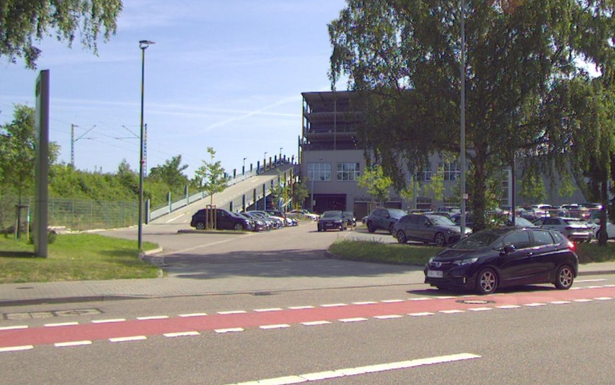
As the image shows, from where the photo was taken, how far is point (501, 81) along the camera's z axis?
21.6 m

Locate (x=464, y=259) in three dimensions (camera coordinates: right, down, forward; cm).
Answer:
(373, 152, 1423)

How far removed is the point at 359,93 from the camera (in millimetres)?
25569

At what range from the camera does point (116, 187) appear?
6879 centimetres

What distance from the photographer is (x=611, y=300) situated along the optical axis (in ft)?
37.8

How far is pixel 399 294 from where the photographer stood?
41.4ft

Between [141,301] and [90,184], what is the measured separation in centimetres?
5461

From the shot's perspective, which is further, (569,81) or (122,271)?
(569,81)

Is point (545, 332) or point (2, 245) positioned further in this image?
point (2, 245)

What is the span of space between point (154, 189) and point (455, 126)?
62.5 m

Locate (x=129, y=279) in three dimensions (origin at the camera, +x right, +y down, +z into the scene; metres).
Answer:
(-4.25, 2.00, 14.63)

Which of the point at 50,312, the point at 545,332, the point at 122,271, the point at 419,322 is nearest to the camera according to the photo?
the point at 545,332

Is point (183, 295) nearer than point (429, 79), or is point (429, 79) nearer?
point (183, 295)

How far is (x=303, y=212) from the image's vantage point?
78.5 m

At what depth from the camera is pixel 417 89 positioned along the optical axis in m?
23.1

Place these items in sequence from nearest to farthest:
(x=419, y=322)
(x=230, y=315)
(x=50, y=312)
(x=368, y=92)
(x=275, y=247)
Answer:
(x=419, y=322)
(x=230, y=315)
(x=50, y=312)
(x=368, y=92)
(x=275, y=247)

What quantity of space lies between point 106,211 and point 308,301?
1844 inches

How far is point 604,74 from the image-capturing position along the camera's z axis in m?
22.8

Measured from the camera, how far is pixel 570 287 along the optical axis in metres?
14.0

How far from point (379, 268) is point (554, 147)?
409 inches

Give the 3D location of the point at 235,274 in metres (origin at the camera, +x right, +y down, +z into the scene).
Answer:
(-1.91, 2.09, 16.11)

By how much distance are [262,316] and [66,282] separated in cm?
596

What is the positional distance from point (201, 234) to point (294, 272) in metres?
19.9
